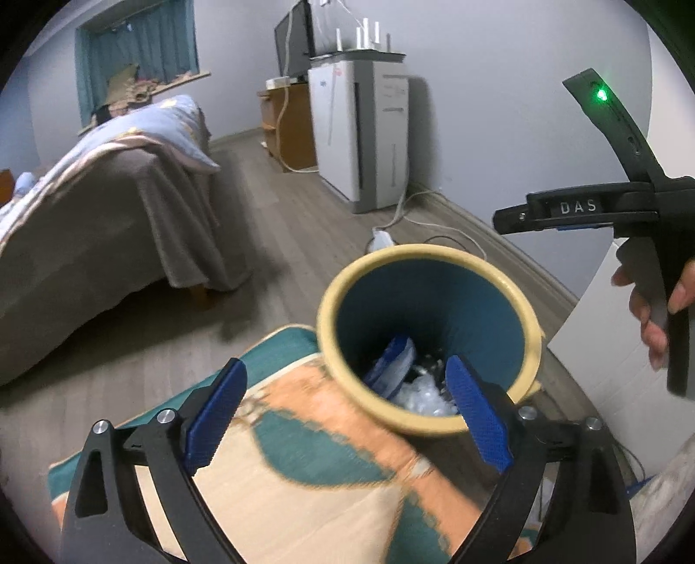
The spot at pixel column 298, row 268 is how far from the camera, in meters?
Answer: approx. 0.764 m
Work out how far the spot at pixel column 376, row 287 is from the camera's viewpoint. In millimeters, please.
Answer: approx. 371 mm
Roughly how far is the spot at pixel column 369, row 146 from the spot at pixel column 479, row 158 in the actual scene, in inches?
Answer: approx. 14.3 in
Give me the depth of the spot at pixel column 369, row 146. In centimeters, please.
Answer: approx. 80.8 cm
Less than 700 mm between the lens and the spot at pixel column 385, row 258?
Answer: yes
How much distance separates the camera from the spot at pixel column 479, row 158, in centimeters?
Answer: approx. 66.7 cm
